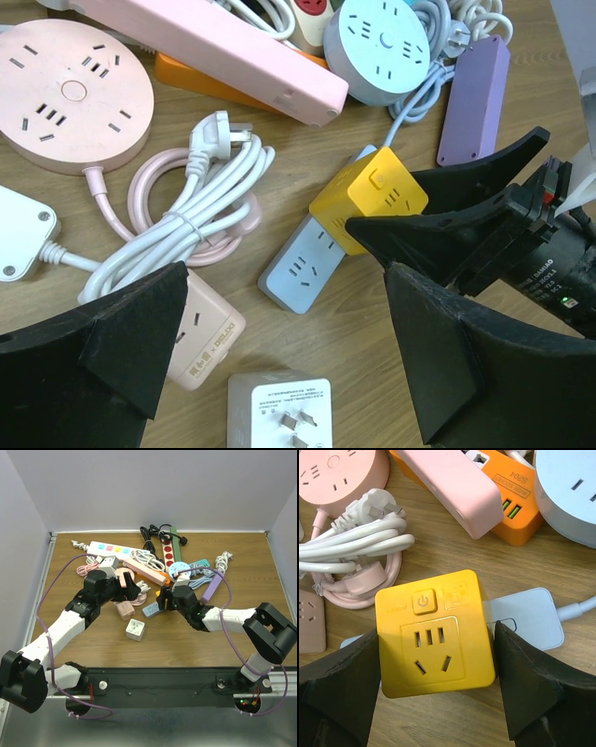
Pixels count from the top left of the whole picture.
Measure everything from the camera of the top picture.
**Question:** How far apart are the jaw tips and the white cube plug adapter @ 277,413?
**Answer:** 5.3 in

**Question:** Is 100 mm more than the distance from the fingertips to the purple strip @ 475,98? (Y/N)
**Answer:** N

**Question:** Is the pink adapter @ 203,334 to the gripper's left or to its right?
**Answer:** left

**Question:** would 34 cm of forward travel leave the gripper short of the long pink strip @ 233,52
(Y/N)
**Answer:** N

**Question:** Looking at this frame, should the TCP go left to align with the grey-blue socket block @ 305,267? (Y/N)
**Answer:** N

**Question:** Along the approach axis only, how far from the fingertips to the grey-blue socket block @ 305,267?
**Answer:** 3.2 in

